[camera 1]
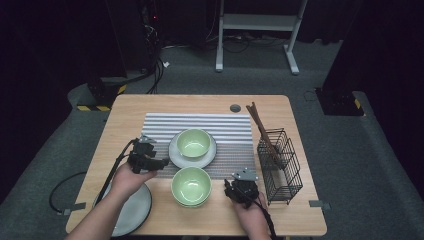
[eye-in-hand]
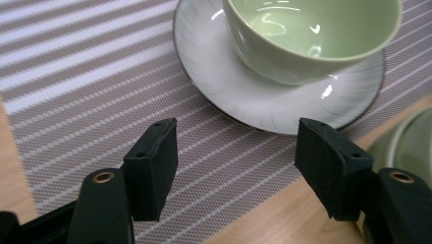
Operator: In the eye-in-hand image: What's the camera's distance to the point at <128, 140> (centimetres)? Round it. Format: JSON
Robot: {"estimate_cm": 17}
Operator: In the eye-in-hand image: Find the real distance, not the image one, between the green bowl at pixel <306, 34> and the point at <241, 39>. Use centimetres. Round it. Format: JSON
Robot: {"estimate_cm": 10}
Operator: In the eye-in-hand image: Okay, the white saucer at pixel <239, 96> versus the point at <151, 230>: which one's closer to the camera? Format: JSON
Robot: {"estimate": "point at <151, 230>"}
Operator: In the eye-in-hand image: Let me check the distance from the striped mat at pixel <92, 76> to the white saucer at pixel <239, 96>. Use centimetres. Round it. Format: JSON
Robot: {"estimate_cm": 13}
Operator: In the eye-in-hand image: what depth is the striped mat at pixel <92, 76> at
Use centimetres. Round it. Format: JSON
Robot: {"estimate_cm": 19}
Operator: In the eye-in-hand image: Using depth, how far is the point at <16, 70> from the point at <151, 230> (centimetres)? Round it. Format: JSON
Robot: {"estimate_cm": 17}
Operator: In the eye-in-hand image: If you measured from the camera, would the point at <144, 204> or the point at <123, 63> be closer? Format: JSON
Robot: {"estimate": "point at <144, 204>"}
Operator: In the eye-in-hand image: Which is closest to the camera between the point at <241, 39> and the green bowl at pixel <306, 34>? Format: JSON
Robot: {"estimate": "point at <241, 39>"}
